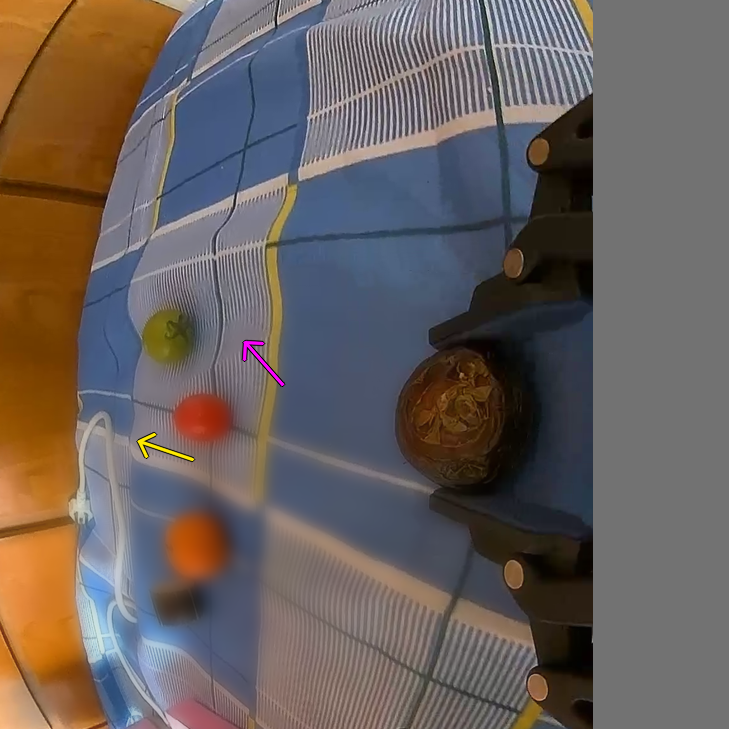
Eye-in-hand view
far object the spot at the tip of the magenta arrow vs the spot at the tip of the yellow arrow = The spot at the tip of the yellow arrow
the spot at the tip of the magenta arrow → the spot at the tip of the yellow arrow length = 0.125 m
